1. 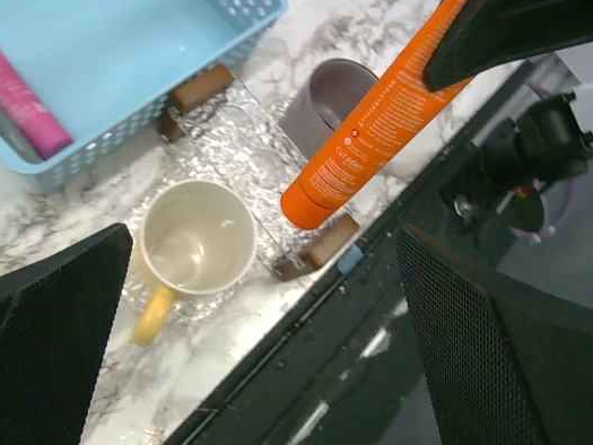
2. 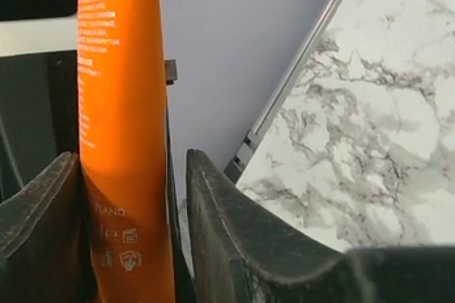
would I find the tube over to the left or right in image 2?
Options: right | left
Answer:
left
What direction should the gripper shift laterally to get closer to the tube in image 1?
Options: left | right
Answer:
right
